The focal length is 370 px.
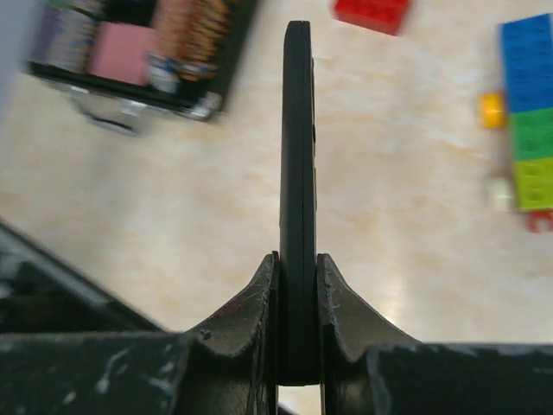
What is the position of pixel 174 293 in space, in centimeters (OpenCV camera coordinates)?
(-10.4, 8.9, 39.5)

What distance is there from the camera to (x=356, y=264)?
0.31 meters

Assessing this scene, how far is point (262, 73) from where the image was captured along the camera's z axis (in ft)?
1.24

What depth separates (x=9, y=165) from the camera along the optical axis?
548 millimetres

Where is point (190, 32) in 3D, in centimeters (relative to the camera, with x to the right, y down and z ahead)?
(-8.4, -17.3, 37.8)

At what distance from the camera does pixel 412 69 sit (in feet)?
1.02

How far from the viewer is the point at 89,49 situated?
0.46 meters

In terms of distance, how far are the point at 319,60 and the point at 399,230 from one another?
0.18 metres

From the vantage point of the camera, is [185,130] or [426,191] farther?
[185,130]

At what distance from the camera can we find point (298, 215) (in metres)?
0.12

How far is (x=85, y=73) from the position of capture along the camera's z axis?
0.46m

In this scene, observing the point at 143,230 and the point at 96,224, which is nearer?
the point at 143,230

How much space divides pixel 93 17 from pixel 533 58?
457 millimetres

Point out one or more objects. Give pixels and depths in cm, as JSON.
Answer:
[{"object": "toy-brick train", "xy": [537, 111], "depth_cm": 22.3}, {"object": "remote control", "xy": [299, 130], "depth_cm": 14.1}]

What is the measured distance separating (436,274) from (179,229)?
0.26 metres

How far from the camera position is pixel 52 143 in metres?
0.51

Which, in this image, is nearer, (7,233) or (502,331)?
(502,331)

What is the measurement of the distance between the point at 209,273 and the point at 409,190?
208 mm
